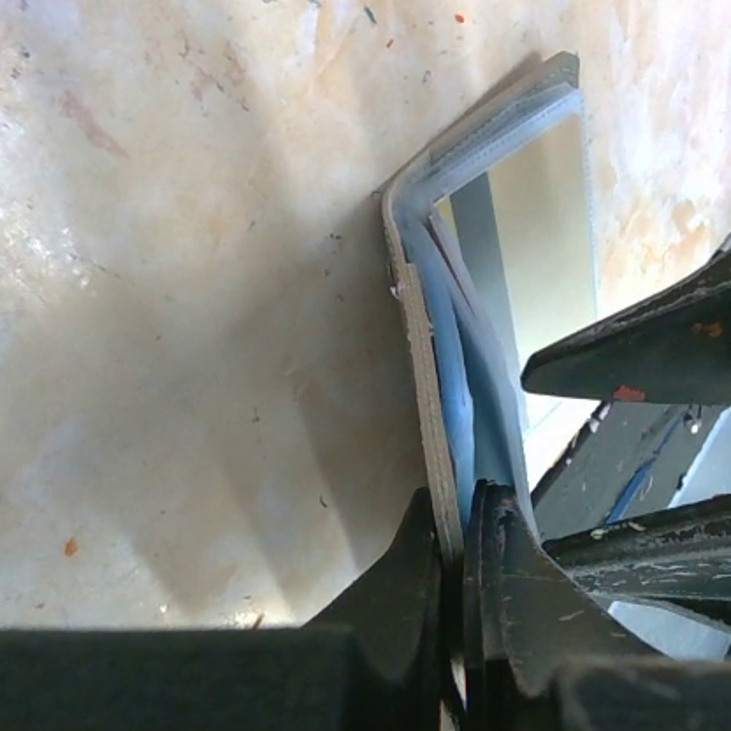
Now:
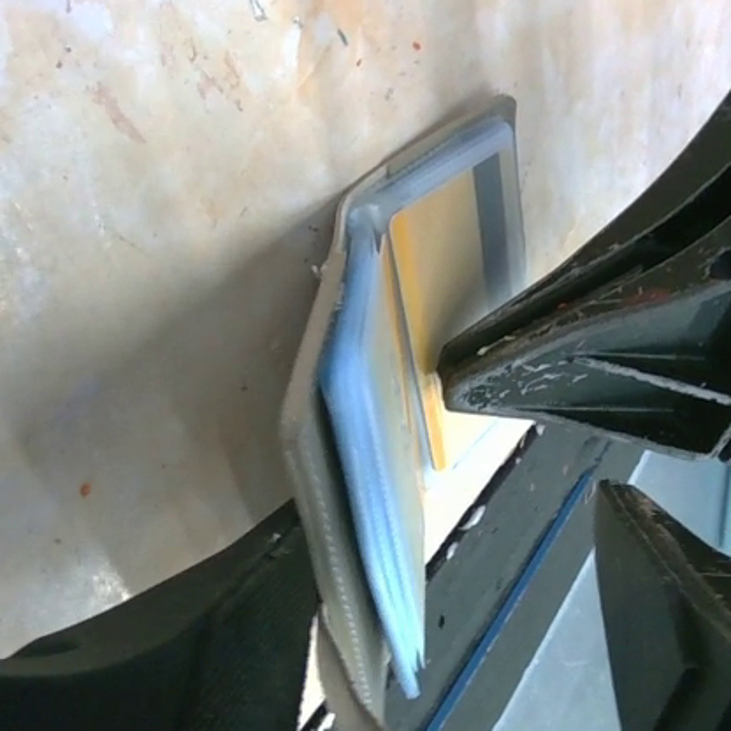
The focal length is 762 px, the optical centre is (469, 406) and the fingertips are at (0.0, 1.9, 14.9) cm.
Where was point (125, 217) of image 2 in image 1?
[106, 245]
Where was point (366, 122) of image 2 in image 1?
[399, 111]
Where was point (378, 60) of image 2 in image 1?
[413, 39]
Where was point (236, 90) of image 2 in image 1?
[240, 87]
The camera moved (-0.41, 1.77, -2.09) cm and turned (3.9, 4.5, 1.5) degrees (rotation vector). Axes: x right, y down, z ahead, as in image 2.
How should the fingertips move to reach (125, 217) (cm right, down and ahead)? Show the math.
In image 1: (106, 245)
Lens distortion: small
Corrected for the turn = (106, 245) rotated by (-3.9, -4.5, -1.5) degrees = (31, 304)
Shift in x = 31 − 125 = -94 px
Pixels from centre = 31 − 469 = -438 px
Depth = (focal length × move right − pixels from centre × move ahead) ÷ shift = (762 × (-0.41) − (-438) × (-2.09)) ÷ (-94) = (-312.42 − 915.42) ÷ (-94) = -1227.84 ÷ (-94) = 13.1 cm
Right of the camera = (x − centre x) × depth ÷ focal length = (125 − 469) × 13.1 ÷ 762 = -5.9 cm
Down from the camera = (y − centre y) × depth ÷ focal length = (217 − 406) × 13.1 ÷ 762 = -3.2 cm
Offset = (right, down, depth) − fingertips = (-5.9, -3.2, 13.1) − (0.0, 1.9, 14.9) = (-5.9, -5.1, -1.8) cm
Between the fingers? no
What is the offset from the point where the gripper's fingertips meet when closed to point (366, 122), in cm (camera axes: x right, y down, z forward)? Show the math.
In image 1: (399, 111)
Lens distortion: small
Corrected for the turn = (399, 111) rotated by (-3.9, -4.5, -1.5) degrees = (333, 169)
Shift in y = 169 − 122 = 47 px
Pixels from centre = 169 − 406 = -237 px
Depth = (focal length × move down − pixels from centre × move ahead) ÷ shift = (762 × 1.77 − (-237) × (-2.09)) ÷ 47 = (1348.74 − 495.33) ÷ 47 = 853.41 ÷ 47 = 18.2 cm
Right of the camera = (x − centre x) × depth ÷ focal length = (366 − 469) × 18.2 ÷ 762 = -2.5 cm
Down from the camera = (y − centre y) × depth ÷ focal length = (122 − 406) × 18.2 ÷ 762 = -6.8 cm
Offset = (right, down, depth) − fingertips = (-2.5, -6.8, 18.2) − (0.0, 1.9, 14.9) = (-2.5, -8.7, 3.3) cm
Between the fingers? no
